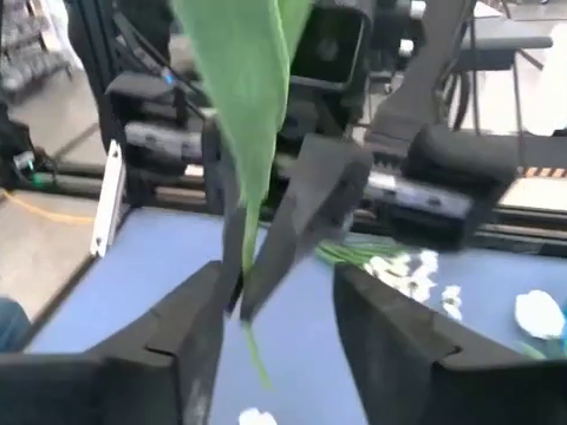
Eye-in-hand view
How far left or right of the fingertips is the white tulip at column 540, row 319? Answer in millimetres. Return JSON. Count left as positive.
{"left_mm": -264}
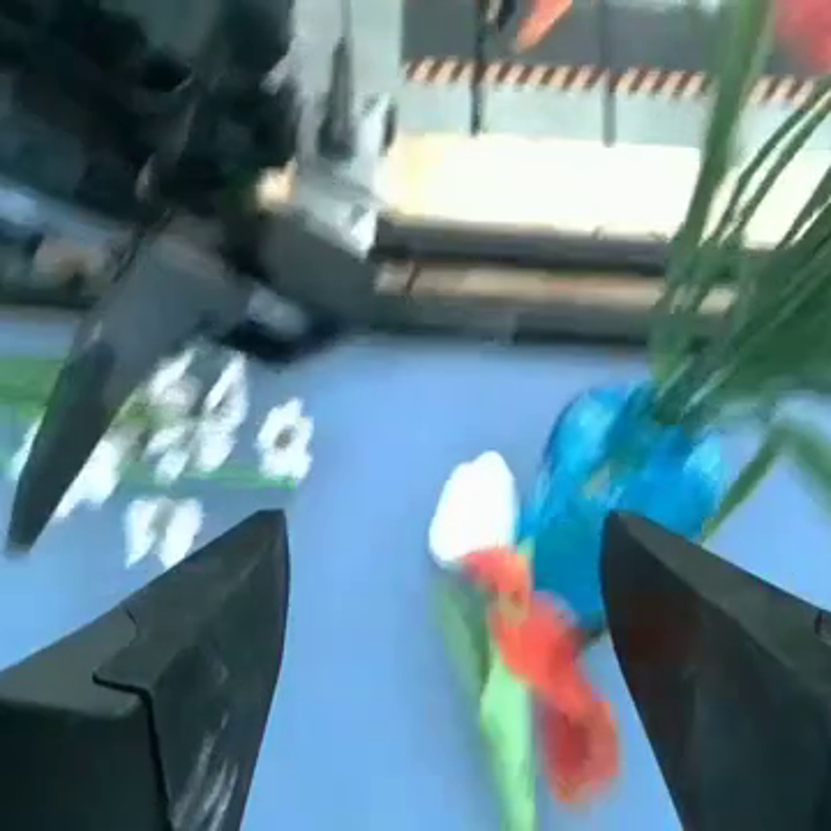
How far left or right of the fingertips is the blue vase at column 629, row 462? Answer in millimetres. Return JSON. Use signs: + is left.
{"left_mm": -72}
